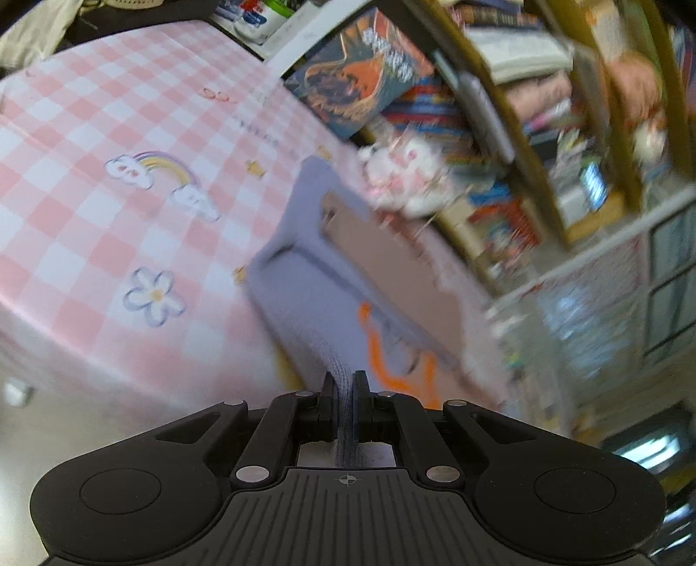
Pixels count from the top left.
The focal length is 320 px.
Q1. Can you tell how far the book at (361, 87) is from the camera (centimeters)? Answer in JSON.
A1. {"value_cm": 50.0}

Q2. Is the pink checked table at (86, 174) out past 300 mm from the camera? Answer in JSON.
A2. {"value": false}

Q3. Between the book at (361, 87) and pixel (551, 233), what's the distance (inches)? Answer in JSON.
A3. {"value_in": 29.5}

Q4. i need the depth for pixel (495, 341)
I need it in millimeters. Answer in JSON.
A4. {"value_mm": 736}

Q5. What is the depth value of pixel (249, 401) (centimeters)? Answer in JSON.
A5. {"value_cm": 19.4}

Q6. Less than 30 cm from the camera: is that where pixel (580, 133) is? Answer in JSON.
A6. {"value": false}

